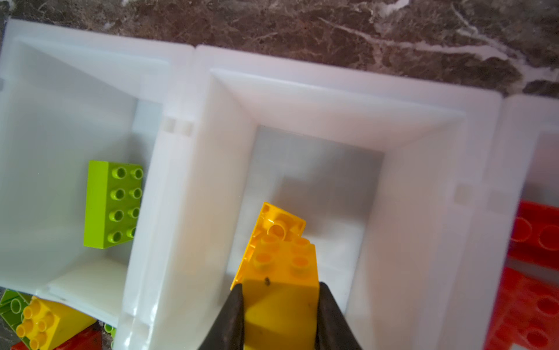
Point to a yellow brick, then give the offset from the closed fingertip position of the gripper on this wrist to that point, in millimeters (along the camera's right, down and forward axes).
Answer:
[281, 260], offset (3, -17, -6)

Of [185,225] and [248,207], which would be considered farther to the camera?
[248,207]

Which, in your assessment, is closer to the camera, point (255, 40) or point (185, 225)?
point (185, 225)

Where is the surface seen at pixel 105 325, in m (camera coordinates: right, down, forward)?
(-0.169, 0.131, 0.191)

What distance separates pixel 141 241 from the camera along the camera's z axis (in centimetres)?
9.1

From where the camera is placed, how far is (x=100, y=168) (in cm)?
15.0

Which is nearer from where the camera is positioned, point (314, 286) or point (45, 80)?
point (314, 286)

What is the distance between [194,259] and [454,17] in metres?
0.227

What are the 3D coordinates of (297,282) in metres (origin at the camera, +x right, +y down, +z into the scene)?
(0.008, 0.037, 0.077)

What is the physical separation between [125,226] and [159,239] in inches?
4.29

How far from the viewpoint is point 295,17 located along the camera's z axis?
15.8cm

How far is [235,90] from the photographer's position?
9.6 centimetres

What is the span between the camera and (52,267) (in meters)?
0.146

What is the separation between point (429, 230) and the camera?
0.073 m

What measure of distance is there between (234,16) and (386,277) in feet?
0.692

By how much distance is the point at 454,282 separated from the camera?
68 millimetres

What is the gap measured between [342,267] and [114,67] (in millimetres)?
188

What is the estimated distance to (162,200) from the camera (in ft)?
0.292
